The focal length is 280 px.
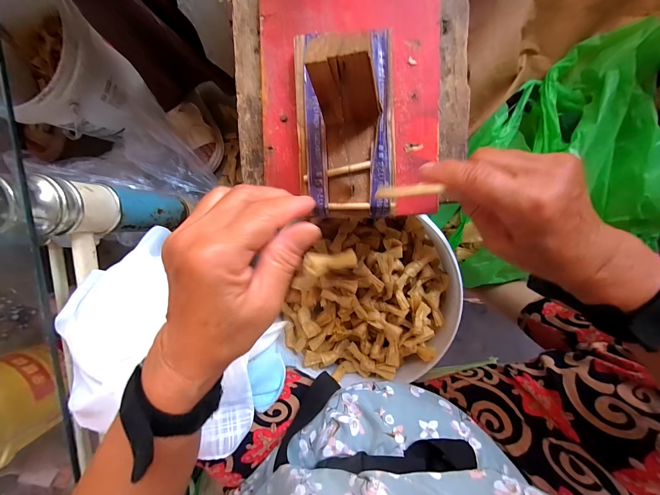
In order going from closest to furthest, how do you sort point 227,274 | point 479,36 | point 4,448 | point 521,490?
point 227,274, point 521,490, point 479,36, point 4,448

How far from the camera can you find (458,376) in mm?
415

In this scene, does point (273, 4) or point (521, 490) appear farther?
point (273, 4)

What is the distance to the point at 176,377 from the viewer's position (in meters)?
0.175

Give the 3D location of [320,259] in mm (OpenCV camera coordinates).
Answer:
(-9, 12, 267)

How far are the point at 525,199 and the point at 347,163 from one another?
14.2 centimetres

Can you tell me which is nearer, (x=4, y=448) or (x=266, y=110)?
(x=266, y=110)

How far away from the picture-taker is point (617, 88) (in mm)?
360

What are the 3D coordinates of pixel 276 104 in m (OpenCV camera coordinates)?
(-0.053, -0.140, 0.278)

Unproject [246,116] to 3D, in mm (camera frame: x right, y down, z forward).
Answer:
(-87, -136, 294)

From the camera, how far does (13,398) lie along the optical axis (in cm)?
60.0

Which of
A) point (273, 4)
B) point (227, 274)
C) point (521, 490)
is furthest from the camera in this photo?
point (273, 4)

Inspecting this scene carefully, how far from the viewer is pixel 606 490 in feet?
0.931

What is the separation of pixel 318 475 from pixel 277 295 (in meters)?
0.213

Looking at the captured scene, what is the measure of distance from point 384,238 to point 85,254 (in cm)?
44.0

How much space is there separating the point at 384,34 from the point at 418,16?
43mm

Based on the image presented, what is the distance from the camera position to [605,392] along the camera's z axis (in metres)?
0.302

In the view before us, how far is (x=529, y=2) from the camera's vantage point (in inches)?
16.37

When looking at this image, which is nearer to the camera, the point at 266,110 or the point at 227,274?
the point at 227,274

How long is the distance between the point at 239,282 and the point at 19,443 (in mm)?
871

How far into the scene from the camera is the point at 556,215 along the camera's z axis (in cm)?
17.3

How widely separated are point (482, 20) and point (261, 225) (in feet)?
1.756

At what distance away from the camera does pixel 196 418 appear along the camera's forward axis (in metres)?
0.197
